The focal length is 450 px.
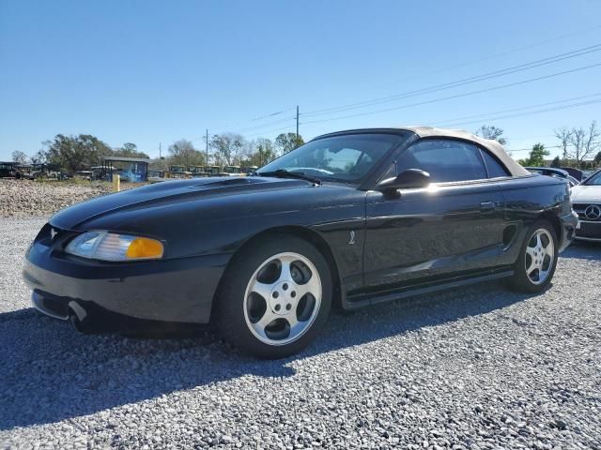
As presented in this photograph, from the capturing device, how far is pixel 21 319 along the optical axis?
309cm

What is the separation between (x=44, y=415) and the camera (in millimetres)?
1913

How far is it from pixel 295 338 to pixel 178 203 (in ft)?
3.39

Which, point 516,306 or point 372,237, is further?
point 516,306

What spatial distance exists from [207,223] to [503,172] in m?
2.91

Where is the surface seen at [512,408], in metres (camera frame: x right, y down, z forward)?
(0.98, 0.85, 2.07)

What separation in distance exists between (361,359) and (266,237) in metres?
0.89

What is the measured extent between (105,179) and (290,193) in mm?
42313

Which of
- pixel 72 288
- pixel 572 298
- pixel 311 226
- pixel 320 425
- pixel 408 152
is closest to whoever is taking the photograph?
pixel 320 425

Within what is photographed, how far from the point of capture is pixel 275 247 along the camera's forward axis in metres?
2.53

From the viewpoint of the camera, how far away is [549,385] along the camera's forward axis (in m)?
2.31

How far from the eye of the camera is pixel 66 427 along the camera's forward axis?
183cm

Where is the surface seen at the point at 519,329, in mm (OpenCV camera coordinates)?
(1548, 739, 3146)

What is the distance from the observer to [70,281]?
88.6 inches

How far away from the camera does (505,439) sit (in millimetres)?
1825

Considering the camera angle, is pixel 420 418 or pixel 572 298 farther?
pixel 572 298

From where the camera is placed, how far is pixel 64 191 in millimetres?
18266

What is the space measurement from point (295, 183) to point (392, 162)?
0.72 m

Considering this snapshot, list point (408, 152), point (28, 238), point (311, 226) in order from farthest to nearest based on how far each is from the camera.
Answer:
point (28, 238) > point (408, 152) > point (311, 226)

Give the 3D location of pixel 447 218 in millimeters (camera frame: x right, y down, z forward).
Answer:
(1087, -45, 3297)

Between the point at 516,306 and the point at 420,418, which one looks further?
the point at 516,306

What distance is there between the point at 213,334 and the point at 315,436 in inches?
49.4

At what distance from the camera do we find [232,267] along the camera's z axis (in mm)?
2436
